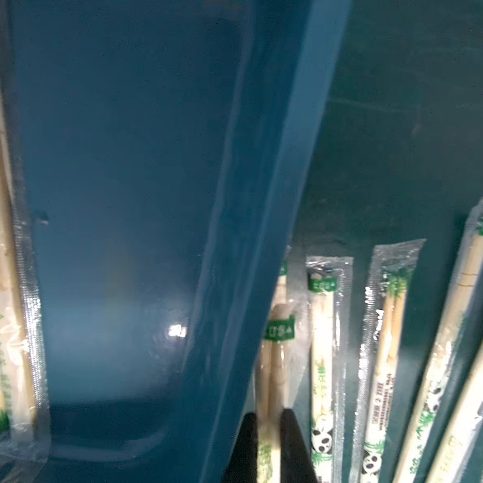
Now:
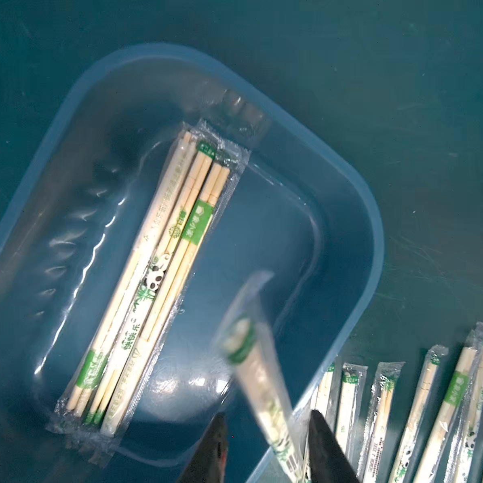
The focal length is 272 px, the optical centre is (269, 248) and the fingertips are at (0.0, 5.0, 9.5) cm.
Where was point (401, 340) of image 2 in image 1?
[417, 200]
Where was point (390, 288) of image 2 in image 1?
[384, 86]
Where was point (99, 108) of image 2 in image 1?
out of view
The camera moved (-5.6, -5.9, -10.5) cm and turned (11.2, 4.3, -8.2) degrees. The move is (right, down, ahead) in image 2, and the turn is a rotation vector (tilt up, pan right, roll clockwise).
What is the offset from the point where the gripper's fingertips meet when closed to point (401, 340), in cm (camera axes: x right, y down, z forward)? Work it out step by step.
In image 1: (417, 200)
Lens distortion: small, but non-square pixels can throw off triangulation
Depth by eye: about 22.4 cm
Right of the camera: about 10.9 cm
Down from the camera: about 7.1 cm
From the fingertips = (right, down, depth) - fingertips = (10.9, 7.1, 22.4) - (0.0, 5.0, 9.5) = (10.9, 2.1, 12.9) cm
Between the fingers? no
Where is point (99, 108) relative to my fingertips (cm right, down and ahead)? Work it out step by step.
In image 1: out of view, so can't triangulate
Depth by eye: about 12.8 cm
Right of the camera: about -8.0 cm
Down from the camera: about -6.2 cm
From the fingertips = (right, down, depth) - fingertips = (-8.0, -6.2, 12.8) - (0.0, 5.0, 9.5) = (-8.0, -11.2, 3.3) cm
Between the fingers? no
